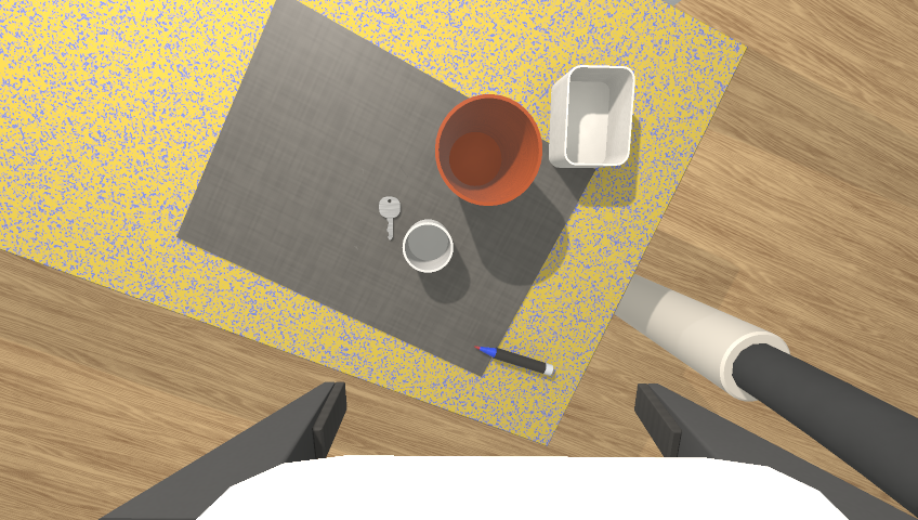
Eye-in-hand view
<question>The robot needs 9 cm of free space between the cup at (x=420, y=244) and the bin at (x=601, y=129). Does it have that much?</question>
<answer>yes</answer>
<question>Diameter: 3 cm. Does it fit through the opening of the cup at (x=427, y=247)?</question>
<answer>yes</answer>
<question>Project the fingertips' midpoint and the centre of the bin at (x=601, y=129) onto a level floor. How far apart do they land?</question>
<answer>19 cm</answer>
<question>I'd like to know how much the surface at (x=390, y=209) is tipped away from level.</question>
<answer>0°</answer>
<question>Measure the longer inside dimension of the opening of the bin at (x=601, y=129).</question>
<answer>9 cm</answer>
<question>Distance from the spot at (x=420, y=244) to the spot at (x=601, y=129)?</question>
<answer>23 cm</answer>
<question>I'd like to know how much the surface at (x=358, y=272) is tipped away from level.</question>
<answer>0°</answer>
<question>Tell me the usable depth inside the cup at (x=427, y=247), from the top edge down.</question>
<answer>5 cm</answer>
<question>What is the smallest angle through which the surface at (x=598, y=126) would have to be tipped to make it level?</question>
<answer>0°</answer>
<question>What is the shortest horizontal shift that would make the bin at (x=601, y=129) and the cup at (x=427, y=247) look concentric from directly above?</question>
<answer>21 cm</answer>
